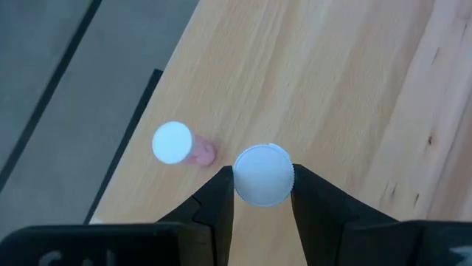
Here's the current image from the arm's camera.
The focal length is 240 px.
Would a leftward swipe starting at the pink bottle located at x=181, y=147, as seen by the camera, head toward the white cap located at x=262, y=168?
no
Tracing a straight line with your finger from the white cap located at x=262, y=168 toward the pink bottle located at x=181, y=147, do you move left or right?
left
